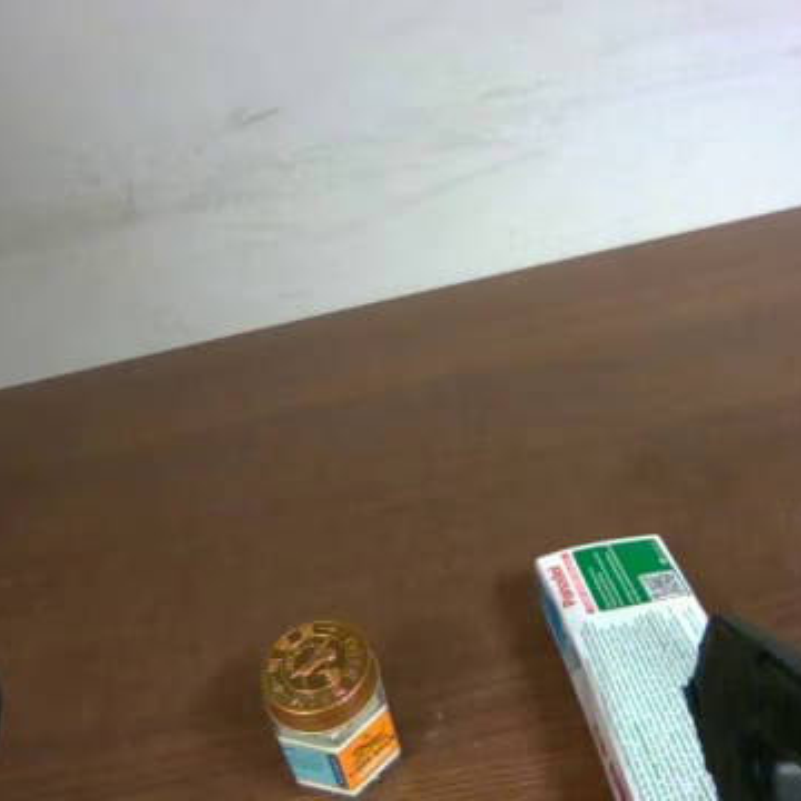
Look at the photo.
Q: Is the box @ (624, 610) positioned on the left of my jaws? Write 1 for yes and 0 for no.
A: 0
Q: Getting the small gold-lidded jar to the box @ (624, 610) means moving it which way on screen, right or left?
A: right
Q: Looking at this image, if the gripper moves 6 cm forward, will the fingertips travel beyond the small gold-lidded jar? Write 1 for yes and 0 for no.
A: 0
